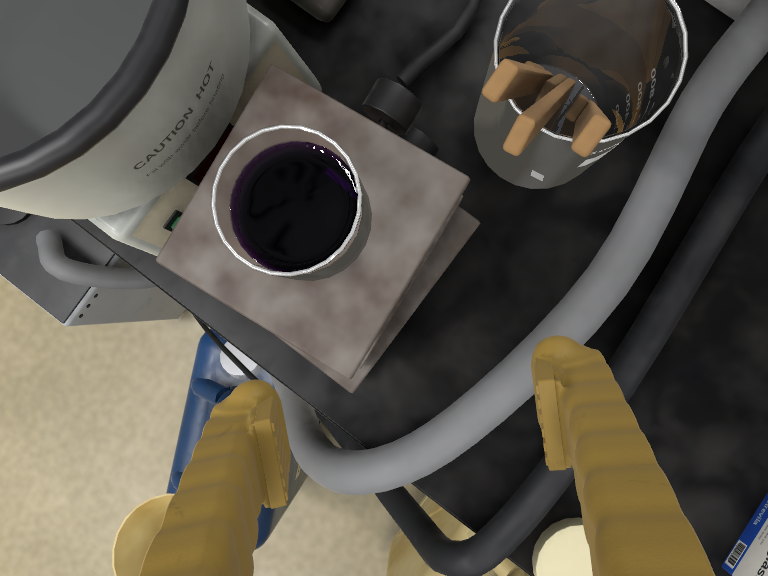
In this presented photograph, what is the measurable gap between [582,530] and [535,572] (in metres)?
0.050

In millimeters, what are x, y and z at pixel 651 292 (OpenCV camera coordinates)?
(217, 4, 454)

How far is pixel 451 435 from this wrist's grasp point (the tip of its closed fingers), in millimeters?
191

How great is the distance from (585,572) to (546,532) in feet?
0.128

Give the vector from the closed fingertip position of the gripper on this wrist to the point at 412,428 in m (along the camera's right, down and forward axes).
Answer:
(0.014, 0.067, 0.235)

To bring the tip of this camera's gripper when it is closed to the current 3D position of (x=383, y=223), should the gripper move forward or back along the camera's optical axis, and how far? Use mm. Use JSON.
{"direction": "forward", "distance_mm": 92}

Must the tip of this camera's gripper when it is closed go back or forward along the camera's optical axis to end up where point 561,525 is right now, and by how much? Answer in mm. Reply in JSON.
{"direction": "forward", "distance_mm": 216}

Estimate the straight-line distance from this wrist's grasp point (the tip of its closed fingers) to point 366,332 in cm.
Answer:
9.6

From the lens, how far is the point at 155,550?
0.123 metres

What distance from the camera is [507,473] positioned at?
1.501 ft

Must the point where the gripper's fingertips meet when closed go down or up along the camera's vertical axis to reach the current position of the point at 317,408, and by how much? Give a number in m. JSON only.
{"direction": "down", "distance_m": 0.052}

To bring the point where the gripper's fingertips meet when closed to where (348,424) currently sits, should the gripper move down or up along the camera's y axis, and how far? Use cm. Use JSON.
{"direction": "down", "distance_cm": 6.5}

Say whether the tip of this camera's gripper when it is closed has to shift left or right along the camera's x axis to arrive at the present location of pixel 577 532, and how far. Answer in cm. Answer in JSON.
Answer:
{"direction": "right", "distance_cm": 14.1}

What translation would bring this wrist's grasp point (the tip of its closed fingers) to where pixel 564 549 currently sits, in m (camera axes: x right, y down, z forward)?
(0.131, 0.155, 0.209)

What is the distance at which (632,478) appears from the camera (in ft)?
0.396

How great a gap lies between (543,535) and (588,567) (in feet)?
0.128

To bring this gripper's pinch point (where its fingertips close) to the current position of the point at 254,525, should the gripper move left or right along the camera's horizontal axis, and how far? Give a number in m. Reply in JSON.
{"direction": "left", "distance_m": 0.048}

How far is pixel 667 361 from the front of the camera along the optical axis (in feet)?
1.483

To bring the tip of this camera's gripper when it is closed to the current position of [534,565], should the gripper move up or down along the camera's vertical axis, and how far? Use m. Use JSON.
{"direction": "down", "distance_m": 0.171}

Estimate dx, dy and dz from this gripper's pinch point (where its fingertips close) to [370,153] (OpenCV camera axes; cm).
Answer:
(-1.8, -12.6, 9.3)
